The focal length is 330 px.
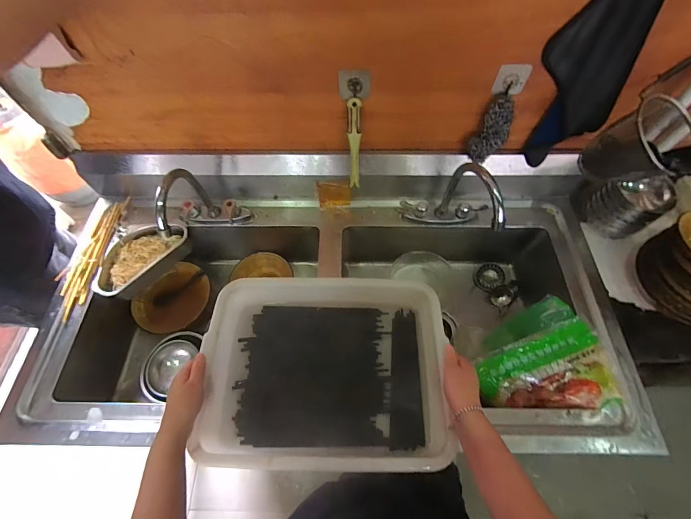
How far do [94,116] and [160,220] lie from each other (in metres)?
0.294

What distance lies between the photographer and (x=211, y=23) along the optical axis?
1.672 ft

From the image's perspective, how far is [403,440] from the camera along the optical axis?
56.3cm

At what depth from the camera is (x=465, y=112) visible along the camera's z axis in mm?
657

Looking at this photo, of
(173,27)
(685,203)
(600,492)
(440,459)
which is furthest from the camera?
(600,492)

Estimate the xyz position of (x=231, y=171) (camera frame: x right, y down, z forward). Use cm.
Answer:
(-28.1, -21.7, 82.0)

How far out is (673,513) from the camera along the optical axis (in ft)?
3.565

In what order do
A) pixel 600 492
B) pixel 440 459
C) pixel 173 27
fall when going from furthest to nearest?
pixel 600 492 → pixel 173 27 → pixel 440 459

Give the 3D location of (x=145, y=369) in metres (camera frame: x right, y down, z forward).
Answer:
(-0.447, 0.245, 0.742)

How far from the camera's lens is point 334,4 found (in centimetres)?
49.9

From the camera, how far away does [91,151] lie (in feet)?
2.483

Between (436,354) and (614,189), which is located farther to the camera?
(614,189)

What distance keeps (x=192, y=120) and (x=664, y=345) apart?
1.048 m

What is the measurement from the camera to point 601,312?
67.5 centimetres

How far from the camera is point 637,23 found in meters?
0.481

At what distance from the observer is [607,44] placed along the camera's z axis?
20.43 inches

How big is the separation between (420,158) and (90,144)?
2.419 feet

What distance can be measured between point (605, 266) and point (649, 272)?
0.094 m

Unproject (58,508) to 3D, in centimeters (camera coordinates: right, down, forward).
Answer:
(-117.2, 101.6, 135.2)

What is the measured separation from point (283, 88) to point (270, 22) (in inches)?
4.82

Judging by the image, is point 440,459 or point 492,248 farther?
point 492,248

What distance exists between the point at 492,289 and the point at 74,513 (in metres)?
1.880

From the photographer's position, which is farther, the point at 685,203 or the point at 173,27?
the point at 685,203
